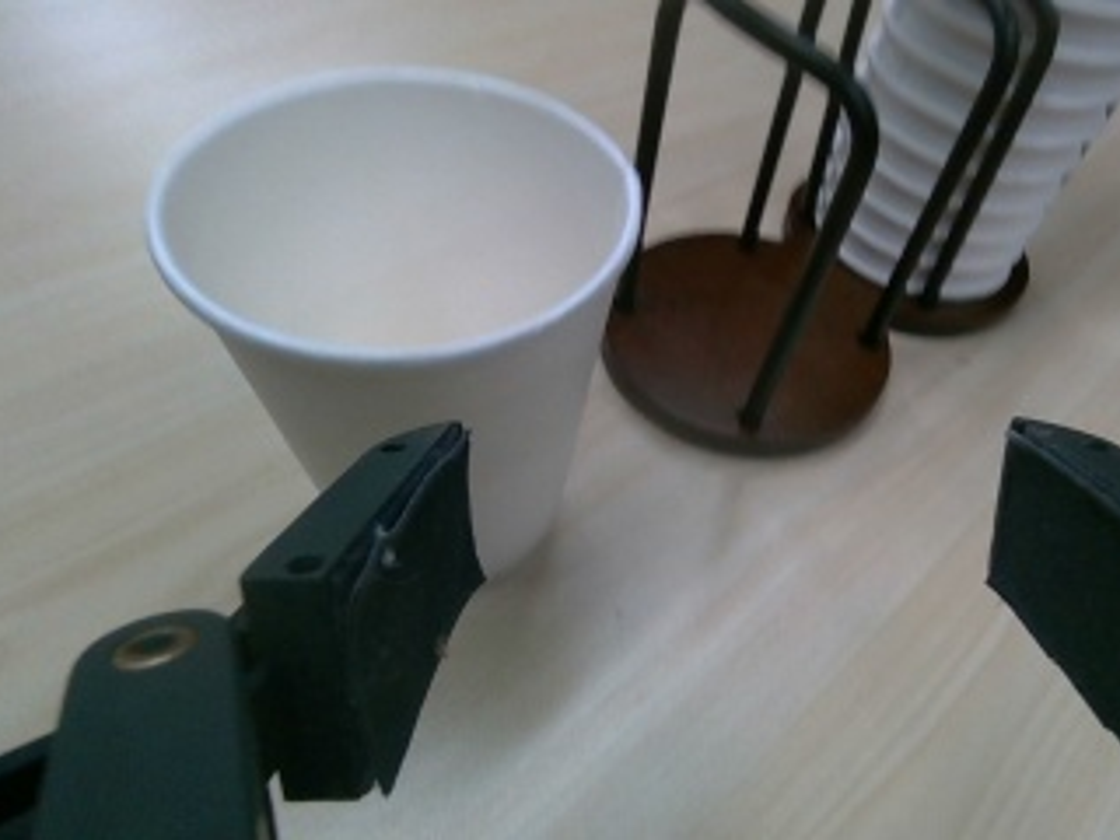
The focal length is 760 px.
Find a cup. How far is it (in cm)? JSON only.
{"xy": [397, 211], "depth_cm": 18.4}
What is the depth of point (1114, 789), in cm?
19.9
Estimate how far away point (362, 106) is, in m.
0.170
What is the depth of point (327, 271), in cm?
17.9
